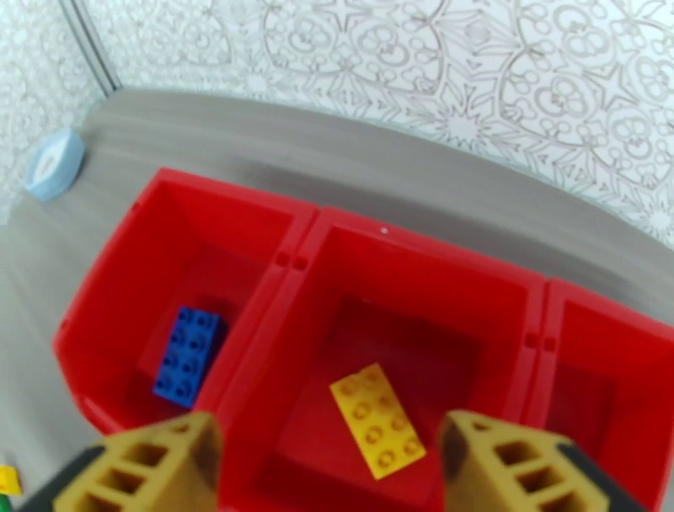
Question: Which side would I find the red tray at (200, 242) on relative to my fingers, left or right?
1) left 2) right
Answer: 1) left

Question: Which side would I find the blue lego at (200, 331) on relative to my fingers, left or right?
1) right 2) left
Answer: 2) left

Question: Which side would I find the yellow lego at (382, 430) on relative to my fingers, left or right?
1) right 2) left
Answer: 1) right

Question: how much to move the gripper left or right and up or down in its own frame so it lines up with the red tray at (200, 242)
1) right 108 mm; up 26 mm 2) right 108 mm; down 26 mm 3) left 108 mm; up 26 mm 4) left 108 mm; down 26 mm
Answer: 4) left 108 mm; down 26 mm

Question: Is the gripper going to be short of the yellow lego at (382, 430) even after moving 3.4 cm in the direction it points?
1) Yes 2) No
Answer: 1) Yes

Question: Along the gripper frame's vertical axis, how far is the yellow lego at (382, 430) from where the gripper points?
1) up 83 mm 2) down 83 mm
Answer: 2) down 83 mm

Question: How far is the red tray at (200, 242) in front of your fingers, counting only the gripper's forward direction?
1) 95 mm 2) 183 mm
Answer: 2) 183 mm

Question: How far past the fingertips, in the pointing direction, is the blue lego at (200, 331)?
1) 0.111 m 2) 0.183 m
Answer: 1) 0.111 m

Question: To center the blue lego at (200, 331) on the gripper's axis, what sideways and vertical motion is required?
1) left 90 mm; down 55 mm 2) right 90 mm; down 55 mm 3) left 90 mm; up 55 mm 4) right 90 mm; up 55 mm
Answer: 1) left 90 mm; down 55 mm

